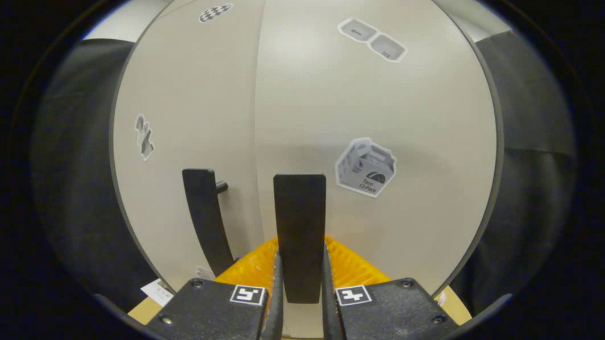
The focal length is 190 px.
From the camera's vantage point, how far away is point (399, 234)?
0.151 metres

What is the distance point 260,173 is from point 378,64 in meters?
0.144

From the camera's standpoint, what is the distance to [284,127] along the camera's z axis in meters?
0.137

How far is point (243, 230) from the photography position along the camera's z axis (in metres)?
0.160

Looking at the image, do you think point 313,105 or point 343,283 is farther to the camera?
point 313,105

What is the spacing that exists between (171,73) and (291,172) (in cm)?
18.5

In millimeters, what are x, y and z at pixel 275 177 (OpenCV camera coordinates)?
(-15, 5, 105)

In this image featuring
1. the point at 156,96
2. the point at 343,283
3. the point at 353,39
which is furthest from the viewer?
the point at 156,96

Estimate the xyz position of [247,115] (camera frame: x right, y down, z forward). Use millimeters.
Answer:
(-46, -51, 140)

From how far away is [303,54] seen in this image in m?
0.123

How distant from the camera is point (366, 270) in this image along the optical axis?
0.282 feet

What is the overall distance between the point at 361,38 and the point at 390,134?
102mm

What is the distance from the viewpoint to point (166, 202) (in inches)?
6.42

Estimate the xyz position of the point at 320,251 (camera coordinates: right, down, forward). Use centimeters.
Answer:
(1.3, 6.4, 11.3)

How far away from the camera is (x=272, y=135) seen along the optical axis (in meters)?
0.139

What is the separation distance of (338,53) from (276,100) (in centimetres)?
7.0

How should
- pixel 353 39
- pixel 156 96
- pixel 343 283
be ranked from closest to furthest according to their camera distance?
pixel 343 283
pixel 353 39
pixel 156 96

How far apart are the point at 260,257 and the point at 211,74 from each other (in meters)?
0.182

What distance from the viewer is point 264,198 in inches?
5.97

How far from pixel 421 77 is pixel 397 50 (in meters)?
0.035

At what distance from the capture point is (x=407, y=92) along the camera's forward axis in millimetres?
122

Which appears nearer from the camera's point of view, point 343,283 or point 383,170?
point 343,283

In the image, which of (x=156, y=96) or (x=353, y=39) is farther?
(x=156, y=96)
